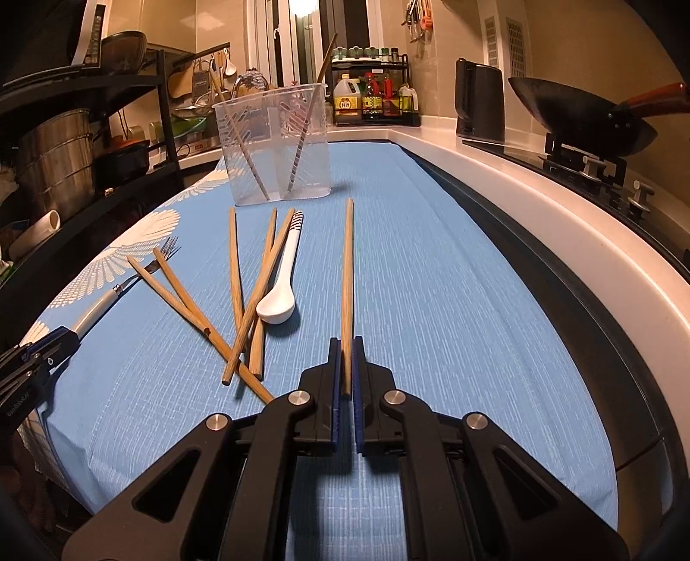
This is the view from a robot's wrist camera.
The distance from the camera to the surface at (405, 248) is 214 millimeters.
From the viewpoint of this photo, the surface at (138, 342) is 136 millimeters away.
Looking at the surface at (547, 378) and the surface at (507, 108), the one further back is the surface at (507, 108).
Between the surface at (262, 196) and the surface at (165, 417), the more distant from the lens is the surface at (262, 196).
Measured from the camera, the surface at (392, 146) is 658 millimeters away.
